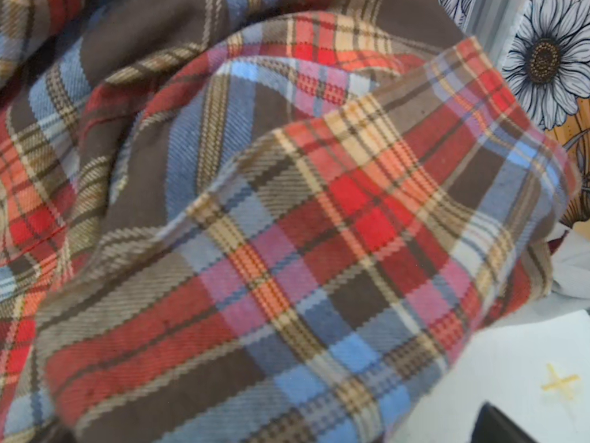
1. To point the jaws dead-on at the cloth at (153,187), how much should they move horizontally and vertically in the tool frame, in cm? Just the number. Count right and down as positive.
-2.9, -4.9
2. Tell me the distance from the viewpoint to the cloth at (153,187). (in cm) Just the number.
9.3
